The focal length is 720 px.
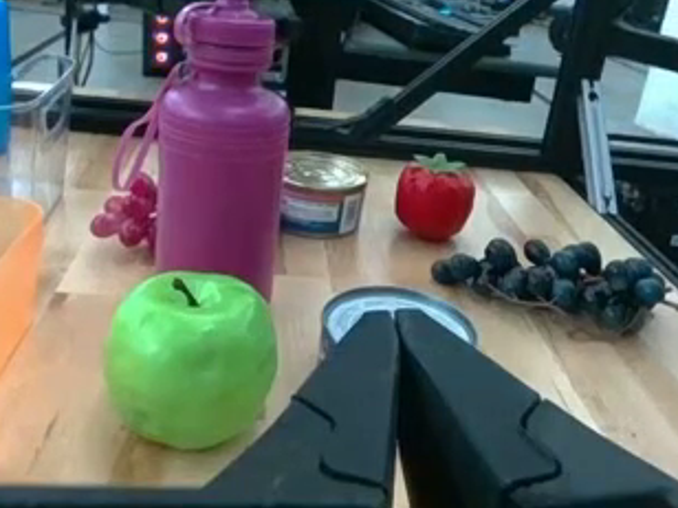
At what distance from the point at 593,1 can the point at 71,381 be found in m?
0.633

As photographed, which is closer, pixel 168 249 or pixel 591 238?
pixel 168 249

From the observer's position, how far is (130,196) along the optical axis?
0.488m

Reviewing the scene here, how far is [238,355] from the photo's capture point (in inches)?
12.22

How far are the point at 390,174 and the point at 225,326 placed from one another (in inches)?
17.65

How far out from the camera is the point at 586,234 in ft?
2.134

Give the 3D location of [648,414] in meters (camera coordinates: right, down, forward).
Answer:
(0.171, 0.089, 0.402)

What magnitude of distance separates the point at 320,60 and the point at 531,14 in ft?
1.377

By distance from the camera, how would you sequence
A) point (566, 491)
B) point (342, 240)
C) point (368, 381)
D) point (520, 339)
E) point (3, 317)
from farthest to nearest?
point (342, 240) > point (520, 339) > point (3, 317) > point (368, 381) > point (566, 491)

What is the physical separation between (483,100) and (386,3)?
239mm

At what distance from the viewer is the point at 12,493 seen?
0.036m

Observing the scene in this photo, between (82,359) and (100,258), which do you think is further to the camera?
(100,258)

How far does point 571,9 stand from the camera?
75.9cm

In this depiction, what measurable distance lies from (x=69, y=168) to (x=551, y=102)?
1.706 feet

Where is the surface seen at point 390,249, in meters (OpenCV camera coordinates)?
(0.040, -0.004, 0.561)

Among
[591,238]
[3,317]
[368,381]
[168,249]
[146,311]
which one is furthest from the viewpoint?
[591,238]

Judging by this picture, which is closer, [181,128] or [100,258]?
[181,128]

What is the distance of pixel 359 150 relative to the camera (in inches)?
30.69

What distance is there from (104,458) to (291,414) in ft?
0.917

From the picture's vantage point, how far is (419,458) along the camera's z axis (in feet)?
0.287

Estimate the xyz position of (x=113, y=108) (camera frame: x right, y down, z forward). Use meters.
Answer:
(-0.246, -0.158, 0.764)

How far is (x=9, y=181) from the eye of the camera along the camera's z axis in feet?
1.571

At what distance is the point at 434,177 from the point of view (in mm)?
563
